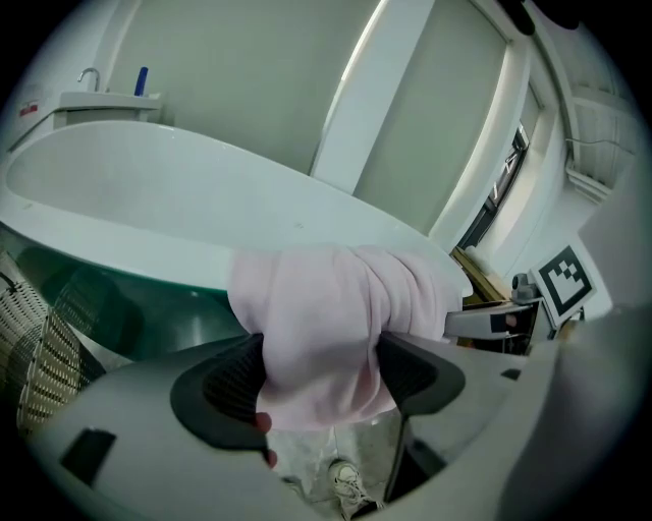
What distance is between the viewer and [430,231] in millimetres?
1071

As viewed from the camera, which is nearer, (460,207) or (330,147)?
(330,147)

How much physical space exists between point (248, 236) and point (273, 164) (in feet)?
1.05

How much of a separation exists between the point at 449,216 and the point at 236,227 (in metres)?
1.34

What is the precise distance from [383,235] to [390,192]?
319mm

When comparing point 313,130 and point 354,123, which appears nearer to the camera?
point 354,123

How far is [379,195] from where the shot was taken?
877 millimetres

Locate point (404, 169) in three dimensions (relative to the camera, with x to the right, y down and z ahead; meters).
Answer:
(0.479, -0.552, 0.787)

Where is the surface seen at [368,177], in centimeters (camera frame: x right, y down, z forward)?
(24.6, -47.9, 80.3)

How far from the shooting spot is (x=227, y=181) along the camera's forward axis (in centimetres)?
51.3

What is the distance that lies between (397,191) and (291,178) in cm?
66.8

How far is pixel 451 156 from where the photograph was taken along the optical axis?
733mm

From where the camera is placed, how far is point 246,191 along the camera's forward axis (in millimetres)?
552

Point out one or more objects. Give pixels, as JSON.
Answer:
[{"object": "blue bottle", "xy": [141, 78]}]

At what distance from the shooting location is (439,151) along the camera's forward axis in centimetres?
71.5

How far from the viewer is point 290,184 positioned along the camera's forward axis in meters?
0.59

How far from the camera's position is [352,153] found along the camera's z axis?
59.2cm

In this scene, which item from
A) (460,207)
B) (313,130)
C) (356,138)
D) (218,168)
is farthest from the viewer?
(460,207)
